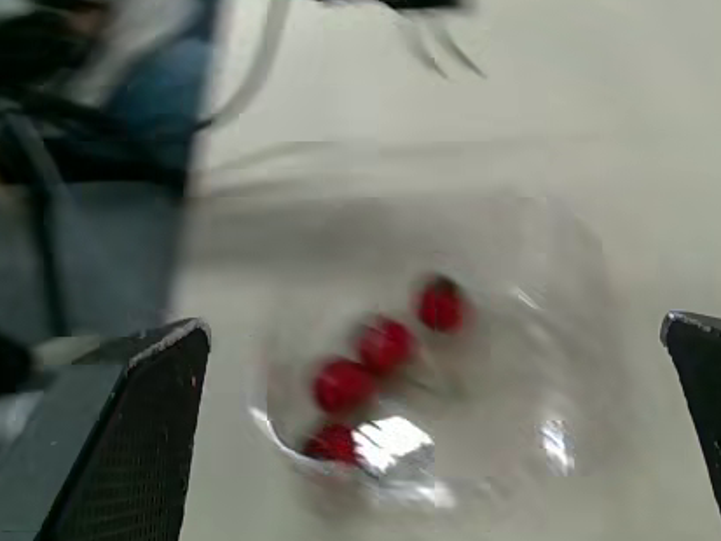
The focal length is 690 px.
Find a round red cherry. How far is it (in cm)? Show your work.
Location: (346, 384)
Edge pixels: (331, 412), (355, 363)
Size in the image = √((355 − 331)² + (412 − 363)²) = 55 px
True size ≈ 2.7 cm
Distance from the camera = focal length × true size ÷ size in the image = 690 × 2.7 ÷ 55 = 33.9 cm
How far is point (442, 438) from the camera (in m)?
0.341
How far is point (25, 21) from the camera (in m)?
0.379
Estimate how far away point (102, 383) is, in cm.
7.1
